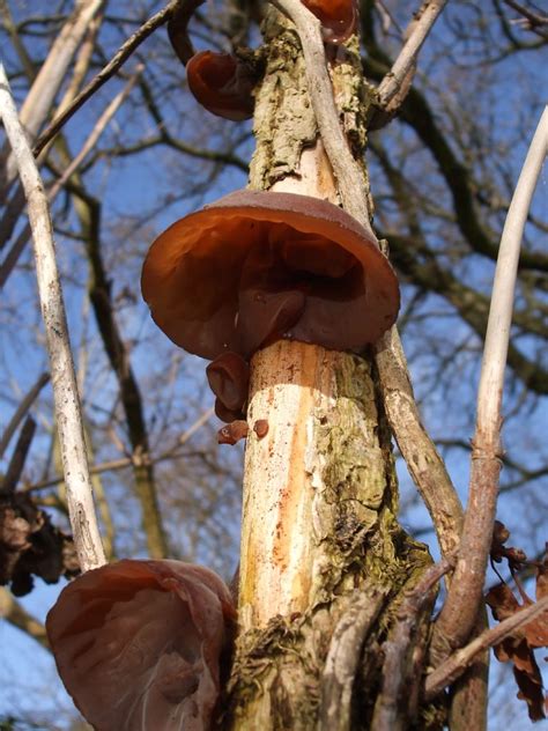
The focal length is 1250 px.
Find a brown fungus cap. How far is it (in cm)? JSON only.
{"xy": [268, 278], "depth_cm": 34.2}
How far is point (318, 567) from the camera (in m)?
0.297
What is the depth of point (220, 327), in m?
0.363
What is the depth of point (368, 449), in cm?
32.0
